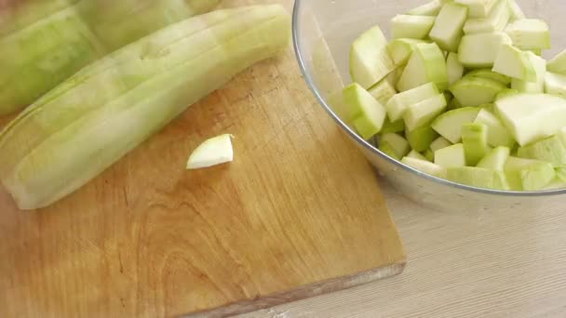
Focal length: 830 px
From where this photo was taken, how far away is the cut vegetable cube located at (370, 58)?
0.522 m

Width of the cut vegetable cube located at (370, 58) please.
0.027 m

